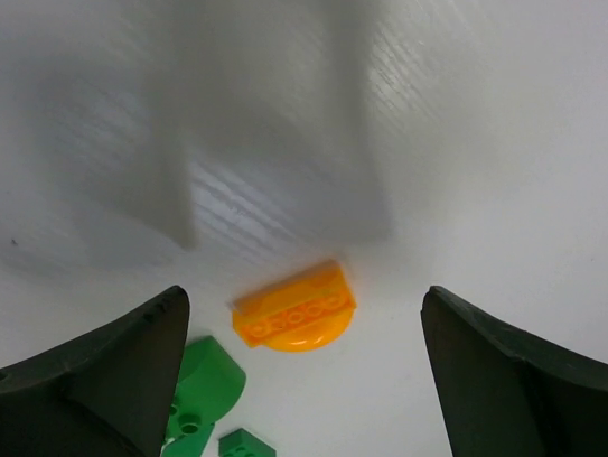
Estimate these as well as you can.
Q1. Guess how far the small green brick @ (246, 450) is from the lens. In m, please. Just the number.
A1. 0.227

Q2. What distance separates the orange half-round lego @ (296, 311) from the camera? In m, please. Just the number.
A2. 0.172

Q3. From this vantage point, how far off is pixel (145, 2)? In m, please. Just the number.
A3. 0.114

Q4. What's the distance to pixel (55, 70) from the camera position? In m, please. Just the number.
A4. 0.121

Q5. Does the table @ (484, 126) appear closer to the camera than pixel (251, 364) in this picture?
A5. Yes

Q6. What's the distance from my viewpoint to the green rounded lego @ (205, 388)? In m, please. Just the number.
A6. 0.183

